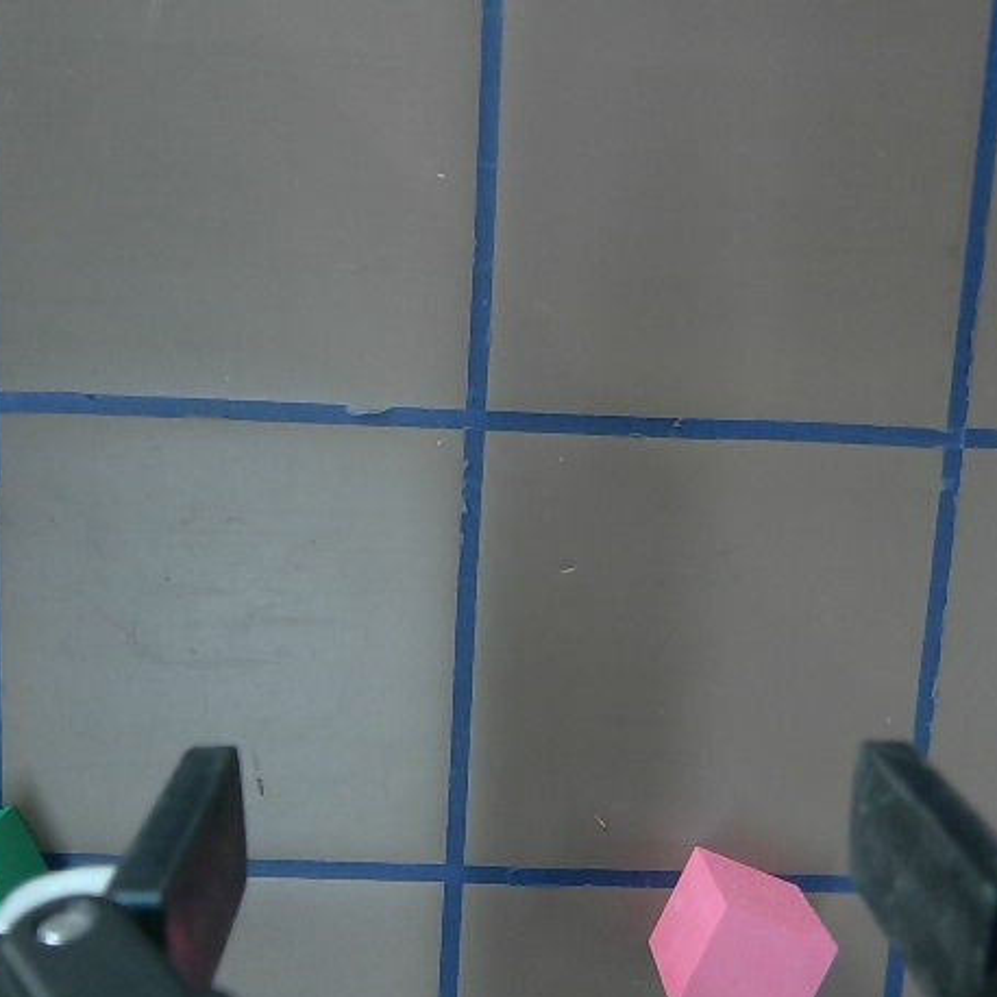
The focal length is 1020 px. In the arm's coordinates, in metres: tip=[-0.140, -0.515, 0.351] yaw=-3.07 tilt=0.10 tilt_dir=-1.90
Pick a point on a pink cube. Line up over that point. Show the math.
Pink cube: pixel (743, 948)
Spot straight below the gripper: (484, 518)
Gap right in the picture ≈ 0.116 m
Gap up in the picture ≈ -0.197 m
Picture right, in the arm's axes = (cos(yaw), sin(yaw)) = (cos(-3.07), sin(-3.07)) = (-0.997, -0.072)
Picture up, in the arm's axes = (-sin(yaw), cos(yaw)) = (0.072, -0.997)
Move = gap right · picture right + gap up · picture up = 0.116 · (-0.997, -0.072) + (-0.197) · (0.072, -0.997) = (-0.130, 0.188) m
New position = tip + move = (-0.140, -0.515) + (-0.130, 0.188) = (-0.270, -0.327) m
Distance to move = √((-0.130)² + 0.188²) = 0.229 m
Lined up to begin with (within 0.02 m)? 0.229 ≥ 0.02, so no
